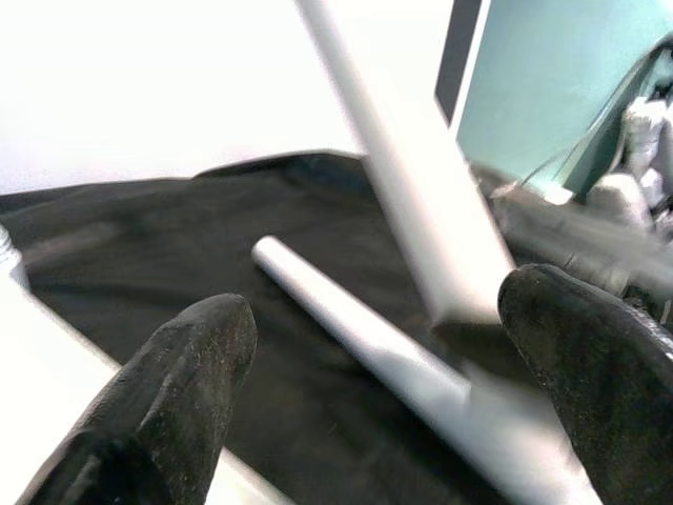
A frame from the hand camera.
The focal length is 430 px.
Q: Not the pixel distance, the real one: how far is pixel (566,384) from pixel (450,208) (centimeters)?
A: About 13.2 centimeters
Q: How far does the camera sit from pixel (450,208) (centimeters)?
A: About 20.0 centimeters
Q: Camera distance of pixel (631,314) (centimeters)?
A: About 7.0 centimeters
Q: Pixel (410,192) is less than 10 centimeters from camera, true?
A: No
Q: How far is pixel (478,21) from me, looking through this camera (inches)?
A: About 32.9 inches
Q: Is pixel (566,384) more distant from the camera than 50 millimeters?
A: Yes
